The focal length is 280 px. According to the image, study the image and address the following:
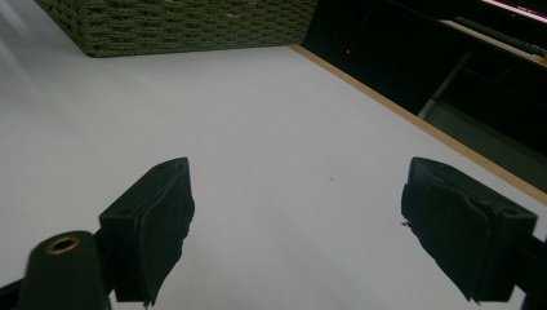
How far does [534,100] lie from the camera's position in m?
1.250

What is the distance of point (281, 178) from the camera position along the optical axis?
0.235 metres

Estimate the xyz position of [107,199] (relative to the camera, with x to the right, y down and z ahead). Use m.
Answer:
(-0.102, 0.027, 0.173)

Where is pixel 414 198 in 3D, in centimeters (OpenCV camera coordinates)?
(4.5, 1.3, 8.9)

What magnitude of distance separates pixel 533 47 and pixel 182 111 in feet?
4.898

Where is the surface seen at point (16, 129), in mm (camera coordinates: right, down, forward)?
(-177, -18, 192)

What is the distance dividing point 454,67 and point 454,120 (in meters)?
0.279

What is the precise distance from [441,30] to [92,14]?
106.0 cm

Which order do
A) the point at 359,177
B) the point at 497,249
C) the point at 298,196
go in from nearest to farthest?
the point at 497,249, the point at 298,196, the point at 359,177

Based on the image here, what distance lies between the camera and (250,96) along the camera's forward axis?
326 millimetres

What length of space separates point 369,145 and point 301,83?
0.137 metres

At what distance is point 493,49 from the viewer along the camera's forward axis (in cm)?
88.4

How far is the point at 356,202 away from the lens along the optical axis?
241 millimetres

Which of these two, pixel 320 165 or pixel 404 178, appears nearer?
pixel 320 165

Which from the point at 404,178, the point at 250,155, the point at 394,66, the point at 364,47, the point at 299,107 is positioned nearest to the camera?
the point at 250,155

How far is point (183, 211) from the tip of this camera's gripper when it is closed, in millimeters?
46

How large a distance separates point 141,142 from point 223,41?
0.235m

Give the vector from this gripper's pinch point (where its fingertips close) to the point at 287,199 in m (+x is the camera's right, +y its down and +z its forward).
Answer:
(0.002, 0.026, 0.106)

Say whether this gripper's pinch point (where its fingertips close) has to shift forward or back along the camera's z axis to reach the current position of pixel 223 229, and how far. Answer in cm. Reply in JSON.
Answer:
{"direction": "forward", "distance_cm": 7.0}

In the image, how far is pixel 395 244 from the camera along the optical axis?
0.218m

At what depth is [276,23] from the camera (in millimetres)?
447

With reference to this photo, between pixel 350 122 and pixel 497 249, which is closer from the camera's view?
pixel 497 249

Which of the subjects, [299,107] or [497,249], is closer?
[497,249]

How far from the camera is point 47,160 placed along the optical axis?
0.594 feet

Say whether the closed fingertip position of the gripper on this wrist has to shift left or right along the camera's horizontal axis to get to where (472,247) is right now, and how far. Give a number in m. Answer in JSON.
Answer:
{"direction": "right", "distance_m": 0.040}

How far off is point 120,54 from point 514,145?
167.3cm

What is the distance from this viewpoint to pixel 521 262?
0.210 feet
